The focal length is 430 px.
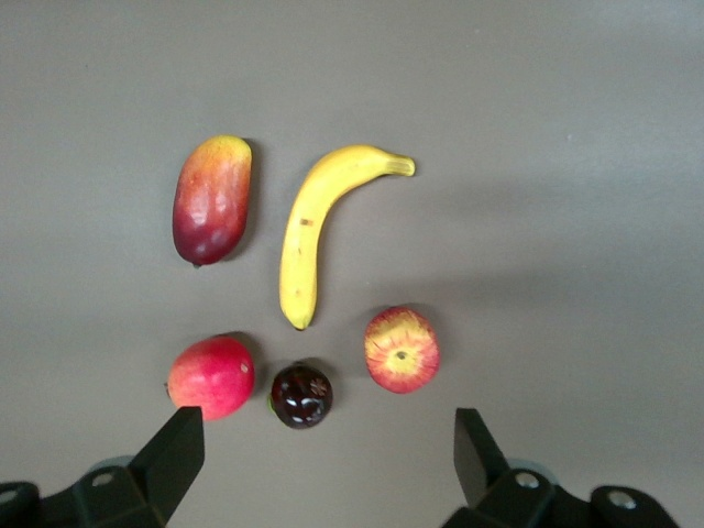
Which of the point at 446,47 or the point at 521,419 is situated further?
the point at 521,419

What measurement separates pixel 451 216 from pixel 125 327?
0.352 metres

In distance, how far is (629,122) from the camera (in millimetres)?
388

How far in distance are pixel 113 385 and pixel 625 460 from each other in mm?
541

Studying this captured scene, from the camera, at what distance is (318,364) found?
0.438m

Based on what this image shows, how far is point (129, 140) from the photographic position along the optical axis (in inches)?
16.34

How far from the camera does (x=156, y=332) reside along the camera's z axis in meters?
0.442

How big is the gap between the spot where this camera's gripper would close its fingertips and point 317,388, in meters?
0.237

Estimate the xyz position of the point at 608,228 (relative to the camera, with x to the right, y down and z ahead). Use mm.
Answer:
(241, -38, 402)

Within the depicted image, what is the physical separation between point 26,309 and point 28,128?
0.610 feet

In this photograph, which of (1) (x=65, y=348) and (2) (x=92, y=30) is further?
(1) (x=65, y=348)

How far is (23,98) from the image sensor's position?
0.414 metres

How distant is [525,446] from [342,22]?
453mm

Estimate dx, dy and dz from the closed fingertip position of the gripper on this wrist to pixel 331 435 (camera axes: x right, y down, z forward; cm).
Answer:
(-1.5, 11.3, 28.4)

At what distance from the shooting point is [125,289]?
43.7cm

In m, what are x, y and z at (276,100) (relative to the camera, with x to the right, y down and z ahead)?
(-0.075, -0.160, 0.403)

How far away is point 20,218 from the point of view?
1.416ft

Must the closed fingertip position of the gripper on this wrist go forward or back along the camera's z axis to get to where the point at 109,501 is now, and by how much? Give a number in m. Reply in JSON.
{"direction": "back", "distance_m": 0.069}

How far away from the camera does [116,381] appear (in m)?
0.452

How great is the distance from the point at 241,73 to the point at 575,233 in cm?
35.2

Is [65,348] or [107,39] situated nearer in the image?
[107,39]

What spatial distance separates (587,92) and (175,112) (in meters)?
0.387

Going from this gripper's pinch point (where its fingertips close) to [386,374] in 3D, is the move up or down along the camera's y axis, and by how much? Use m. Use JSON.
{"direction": "down", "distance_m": 0.029}

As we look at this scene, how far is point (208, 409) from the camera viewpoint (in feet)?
1.265

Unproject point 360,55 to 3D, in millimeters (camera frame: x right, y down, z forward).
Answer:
(4, -198, 394)

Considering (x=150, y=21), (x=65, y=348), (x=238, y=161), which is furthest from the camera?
(x=65, y=348)

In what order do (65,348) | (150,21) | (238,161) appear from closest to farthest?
(238,161)
(150,21)
(65,348)
